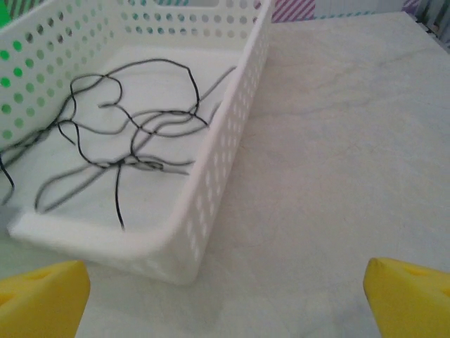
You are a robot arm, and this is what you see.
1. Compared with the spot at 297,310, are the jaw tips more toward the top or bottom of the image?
top
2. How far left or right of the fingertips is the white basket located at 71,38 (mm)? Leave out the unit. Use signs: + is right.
-161
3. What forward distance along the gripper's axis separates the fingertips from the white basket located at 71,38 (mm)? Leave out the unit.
251
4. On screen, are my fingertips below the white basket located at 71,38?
yes
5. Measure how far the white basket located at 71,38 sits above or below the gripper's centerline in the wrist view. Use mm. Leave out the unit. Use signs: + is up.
69
